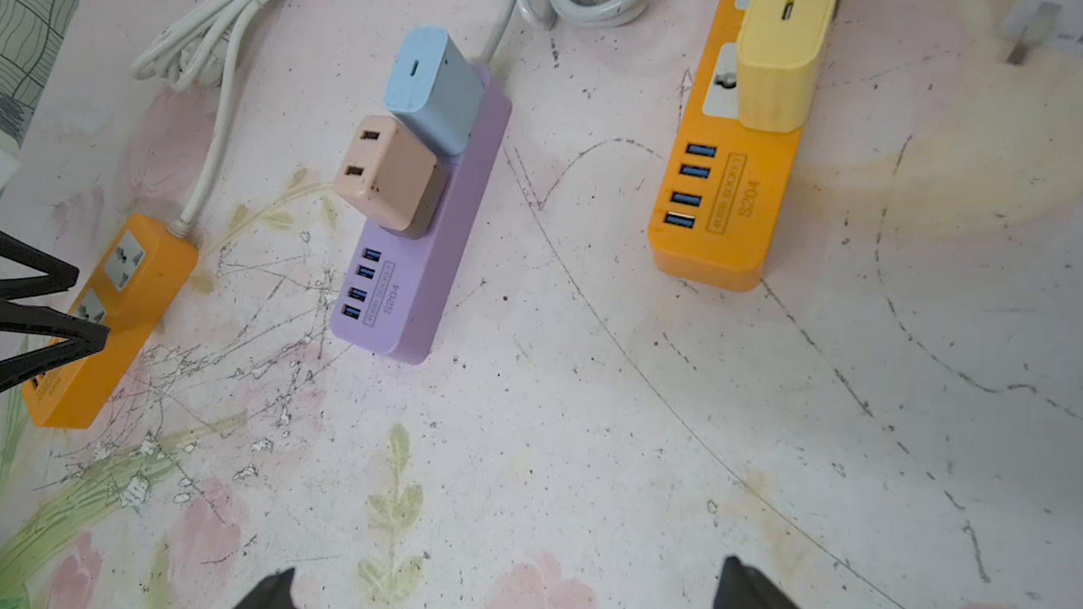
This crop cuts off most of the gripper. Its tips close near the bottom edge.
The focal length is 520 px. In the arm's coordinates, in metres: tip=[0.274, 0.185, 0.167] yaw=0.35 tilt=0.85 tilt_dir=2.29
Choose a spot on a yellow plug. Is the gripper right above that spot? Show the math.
Yellow plug: pixel (791, 10)
Where the gripper would land: (636, 534)
Error right in the picture ≈ 0.078 m
Error up in the picture ≈ 0.172 m
Picture right, in the arm's axes = (cos(yaw), sin(yaw)) = (cos(0.35), sin(0.35)) = (0.939, 0.343)
Picture up, in the arm's axes = (-sin(yaw), cos(yaw)) = (-0.343, 0.939)
Move = error right × picture right + error up × picture up = 0.078 × (0.939, 0.343) + 0.172 × (-0.343, 0.939) = (0.014, 0.188) m
Target = tip + move = (0.274, 0.185) + (0.014, 0.188) = (0.288, 0.373) m
Distance to move = √(0.014² + 0.188²) = 0.189 m
Lined up (within 0.02 m)? 0.189 ≥ 0.02, so no
